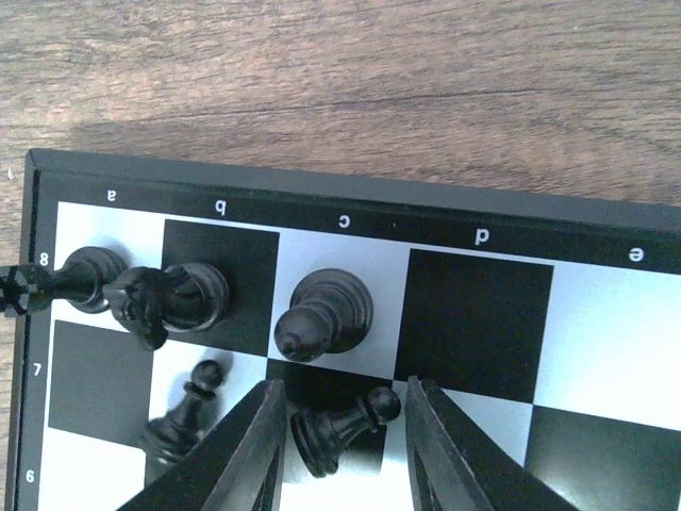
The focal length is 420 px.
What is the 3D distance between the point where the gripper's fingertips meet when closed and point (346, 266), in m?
0.03

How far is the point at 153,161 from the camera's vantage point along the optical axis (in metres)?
0.11

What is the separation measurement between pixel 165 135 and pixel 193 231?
0.04 meters

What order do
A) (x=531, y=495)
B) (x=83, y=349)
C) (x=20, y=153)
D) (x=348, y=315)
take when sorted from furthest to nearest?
(x=20, y=153) > (x=83, y=349) > (x=348, y=315) > (x=531, y=495)

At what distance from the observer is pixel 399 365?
0.10 m

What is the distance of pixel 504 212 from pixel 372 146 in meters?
0.04

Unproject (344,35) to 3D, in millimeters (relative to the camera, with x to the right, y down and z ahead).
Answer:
(2, -61, 114)

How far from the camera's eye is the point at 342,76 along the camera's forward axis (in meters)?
0.11

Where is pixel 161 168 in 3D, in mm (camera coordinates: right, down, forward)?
(-46, -22, 107)

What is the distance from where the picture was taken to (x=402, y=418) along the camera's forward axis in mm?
98

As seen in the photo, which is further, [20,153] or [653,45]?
[20,153]

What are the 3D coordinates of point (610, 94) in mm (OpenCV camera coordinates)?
(68, -40, 102)

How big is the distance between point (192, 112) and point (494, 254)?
94 mm

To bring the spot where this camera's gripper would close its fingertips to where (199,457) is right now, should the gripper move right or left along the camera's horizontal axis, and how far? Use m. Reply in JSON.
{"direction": "left", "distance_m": 0.022}

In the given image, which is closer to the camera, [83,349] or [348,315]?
[348,315]

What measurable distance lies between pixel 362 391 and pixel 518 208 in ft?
0.18

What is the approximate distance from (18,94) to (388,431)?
0.15 metres

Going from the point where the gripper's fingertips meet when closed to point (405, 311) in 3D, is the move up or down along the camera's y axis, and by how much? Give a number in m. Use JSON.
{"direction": "up", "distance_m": 0.021}

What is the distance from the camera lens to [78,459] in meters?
0.12

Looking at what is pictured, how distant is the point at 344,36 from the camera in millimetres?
114

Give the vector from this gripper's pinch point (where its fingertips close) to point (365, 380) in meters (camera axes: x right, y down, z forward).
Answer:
(0.005, -0.004, 0.005)

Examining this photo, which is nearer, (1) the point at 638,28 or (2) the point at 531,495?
(2) the point at 531,495

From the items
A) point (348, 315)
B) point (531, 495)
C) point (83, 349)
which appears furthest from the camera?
point (83, 349)

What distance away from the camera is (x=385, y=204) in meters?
0.10

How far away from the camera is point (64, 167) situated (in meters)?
0.11

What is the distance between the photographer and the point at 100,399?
11.4cm

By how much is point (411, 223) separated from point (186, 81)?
0.265 ft
